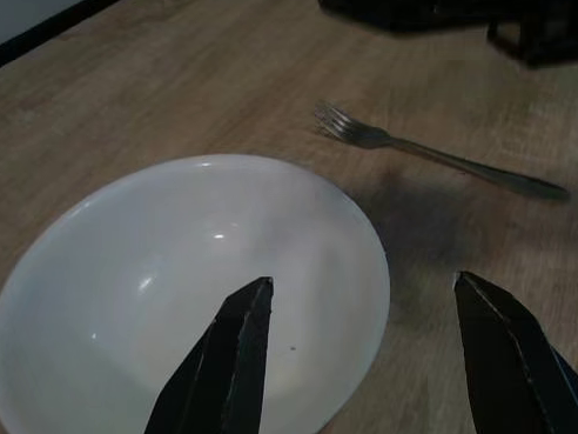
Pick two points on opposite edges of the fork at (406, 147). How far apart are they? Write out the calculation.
Physical size ≈ 16.2 cm
Edges: (315, 115), (550, 199)
Size in pixels = √((550 - 315)² + (199 - 115)²) = 250 px
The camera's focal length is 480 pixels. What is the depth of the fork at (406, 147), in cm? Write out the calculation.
Depth = focal length · physical size / size in pixels = 480 · 16.2 / 250 = 31.1 cm
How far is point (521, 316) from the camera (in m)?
0.087
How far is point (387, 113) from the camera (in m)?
0.338
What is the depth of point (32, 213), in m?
0.279
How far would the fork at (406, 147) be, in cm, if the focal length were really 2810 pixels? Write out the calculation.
Depth = focal length · physical size / size in pixels = 2810 · 16.2 / 250 = 182.1 cm
